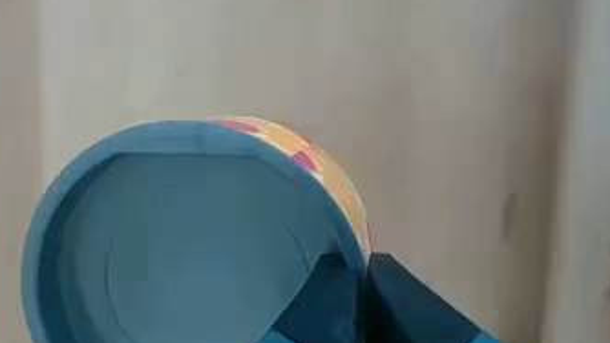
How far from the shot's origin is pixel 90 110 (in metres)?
0.302

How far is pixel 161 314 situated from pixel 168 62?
19.7cm

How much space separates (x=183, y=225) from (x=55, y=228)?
2.5 centimetres

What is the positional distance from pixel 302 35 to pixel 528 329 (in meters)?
0.184

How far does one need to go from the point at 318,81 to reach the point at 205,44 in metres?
0.059

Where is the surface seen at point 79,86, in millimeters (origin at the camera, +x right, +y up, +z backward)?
(-116, 43, -301)

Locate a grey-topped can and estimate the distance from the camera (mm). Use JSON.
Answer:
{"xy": [174, 261], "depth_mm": 121}

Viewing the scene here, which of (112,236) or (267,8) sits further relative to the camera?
(267,8)

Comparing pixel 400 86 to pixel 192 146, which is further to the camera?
pixel 400 86

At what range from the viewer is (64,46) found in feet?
0.982

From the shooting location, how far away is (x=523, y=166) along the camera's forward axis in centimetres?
28.7

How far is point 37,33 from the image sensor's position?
30.0cm

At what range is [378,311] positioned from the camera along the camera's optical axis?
86mm

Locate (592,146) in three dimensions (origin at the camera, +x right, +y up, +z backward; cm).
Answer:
(11.7, 1.0, -24.0)

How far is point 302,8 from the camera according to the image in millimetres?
288

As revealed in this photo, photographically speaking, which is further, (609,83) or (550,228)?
(550,228)

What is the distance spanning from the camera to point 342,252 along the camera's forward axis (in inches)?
3.97

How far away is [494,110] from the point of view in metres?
0.285
